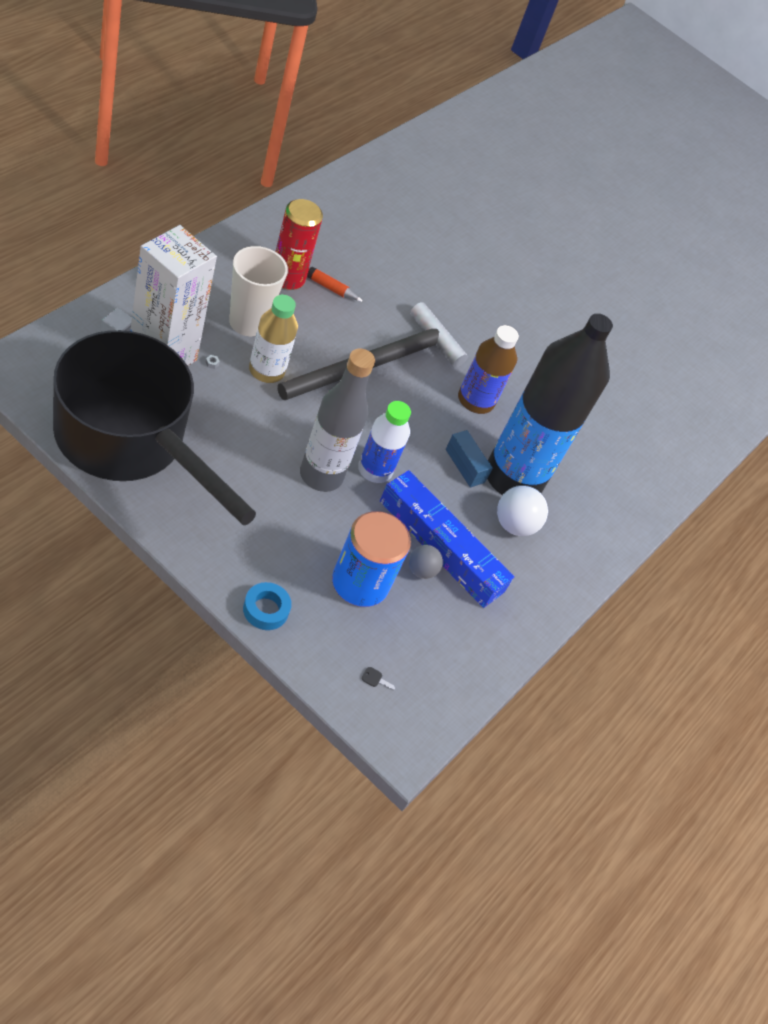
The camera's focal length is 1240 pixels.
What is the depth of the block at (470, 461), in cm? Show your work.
Real size ≈ 7.9 cm
Endpoints: (452, 434), (484, 482)
Size in pixels = √((484 − 452)² + (482 − 434)²) = 58 px
Depth = focal length × real size ÷ size in pixels = 1240 × 7.9 ÷ 58 = 168.9 cm
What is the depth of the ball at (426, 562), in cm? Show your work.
Real size ≈ 4.1 cm
Endpoints: (426, 545), (426, 578)
Size in pixels = 578 − 545 = 33 px
Depth = focal length × real size ÷ size in pixels = 1240 × 4.1 ÷ 33 = 154.1 cm
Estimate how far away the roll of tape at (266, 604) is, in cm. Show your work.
Real size ≈ 5.9 cm
Endpoints: (259, 628), (274, 584)
Size in pixels = √((274 − 259)² + (628 − 584)²) = 46 px
Depth = focal length × real size ÷ size in pixels = 1240 × 5.9 ÷ 46 = 159.0 cm
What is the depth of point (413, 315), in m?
1.83
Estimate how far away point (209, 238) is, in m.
1.84
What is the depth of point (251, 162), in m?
2.94
